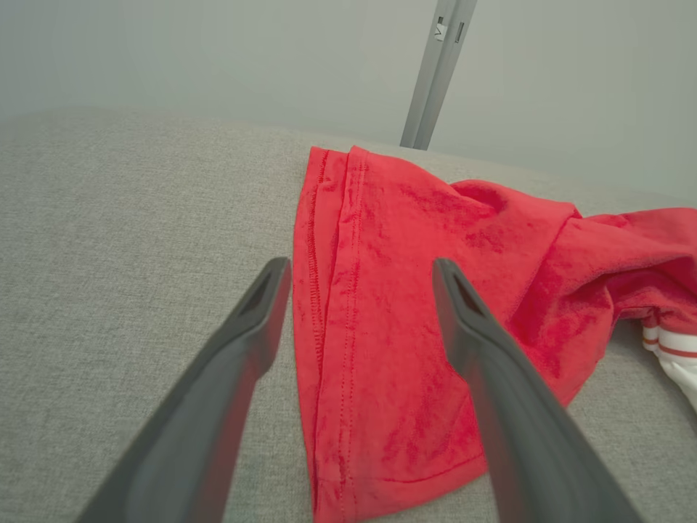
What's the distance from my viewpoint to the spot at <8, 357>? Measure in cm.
15.9 centimetres.
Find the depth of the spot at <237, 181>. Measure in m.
0.294 metres.
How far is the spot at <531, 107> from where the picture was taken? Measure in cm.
74.8 centimetres.
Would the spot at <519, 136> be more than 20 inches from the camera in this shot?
Yes.
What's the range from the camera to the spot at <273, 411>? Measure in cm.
16.5 centimetres.
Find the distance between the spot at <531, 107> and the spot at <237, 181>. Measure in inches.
28.2 inches.
